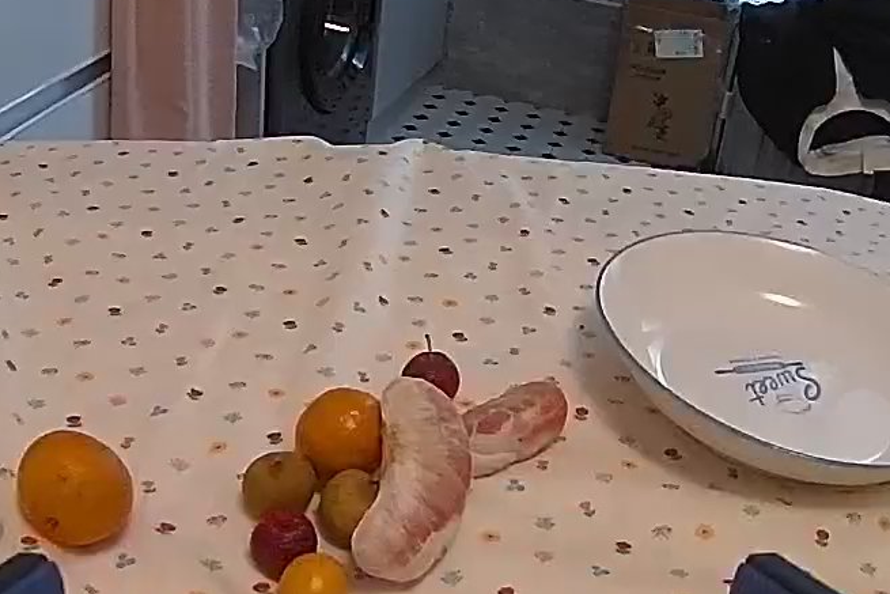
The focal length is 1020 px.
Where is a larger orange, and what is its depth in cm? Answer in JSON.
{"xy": [75, 488], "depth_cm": 34.1}
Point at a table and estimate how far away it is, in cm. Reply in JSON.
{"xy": [169, 284], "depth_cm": 52.4}
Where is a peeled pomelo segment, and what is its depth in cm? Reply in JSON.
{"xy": [416, 499], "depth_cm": 36.2}
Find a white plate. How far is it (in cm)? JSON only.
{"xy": [790, 352], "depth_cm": 51.4}
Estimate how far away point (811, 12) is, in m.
1.336
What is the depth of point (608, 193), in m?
0.682
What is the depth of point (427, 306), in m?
0.528
